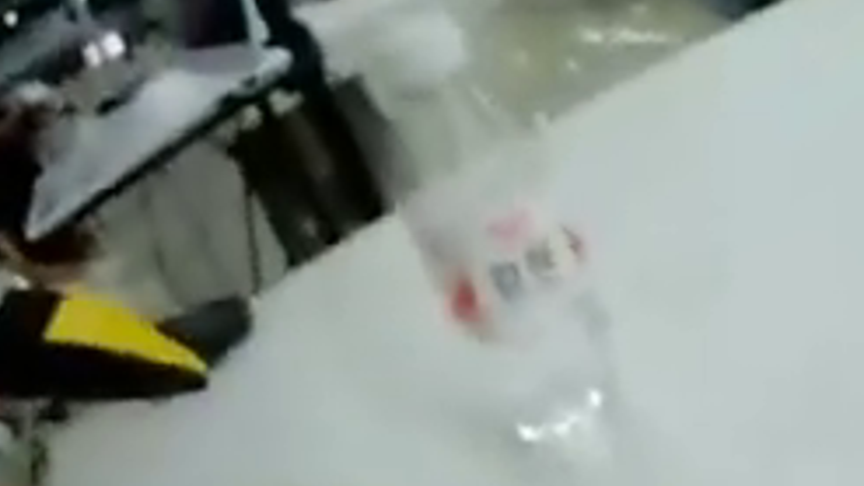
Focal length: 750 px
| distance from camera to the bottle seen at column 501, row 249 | 26.0 cm |
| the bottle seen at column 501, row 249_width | 5.5 cm |
